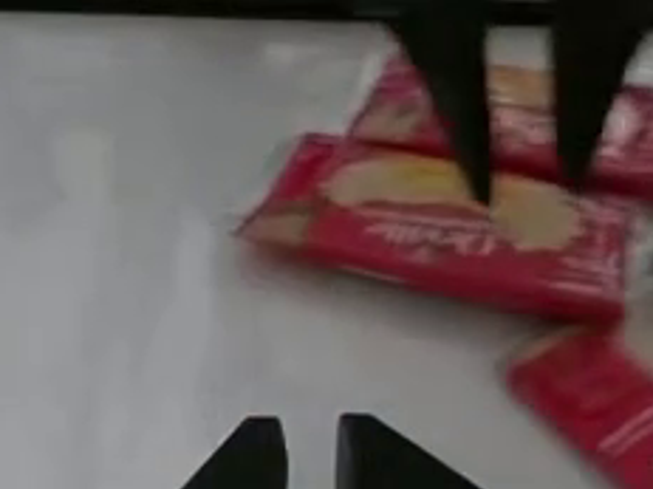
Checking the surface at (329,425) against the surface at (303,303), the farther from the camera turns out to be the surface at (303,303).
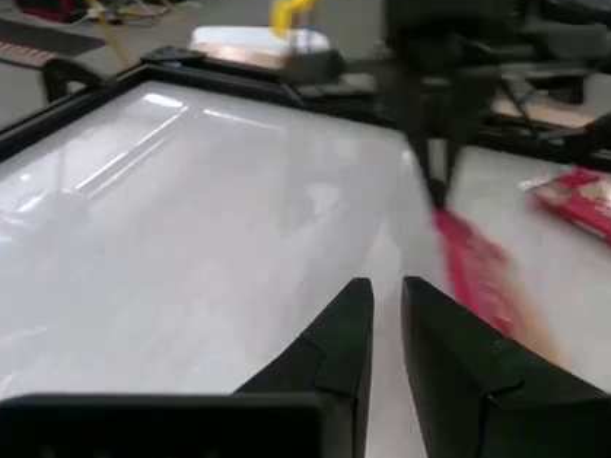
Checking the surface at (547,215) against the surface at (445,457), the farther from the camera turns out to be the surface at (547,215).
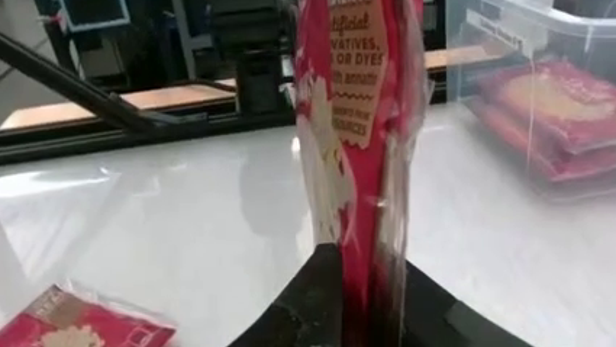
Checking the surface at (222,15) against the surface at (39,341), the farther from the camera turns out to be the surface at (222,15).
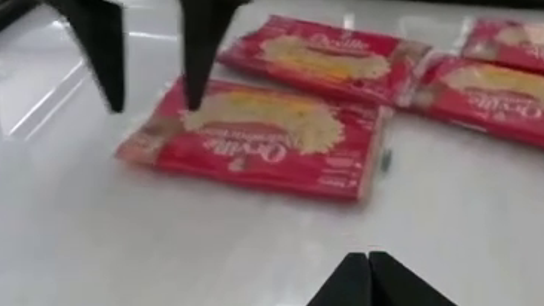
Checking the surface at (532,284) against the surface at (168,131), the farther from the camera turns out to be the surface at (168,131).
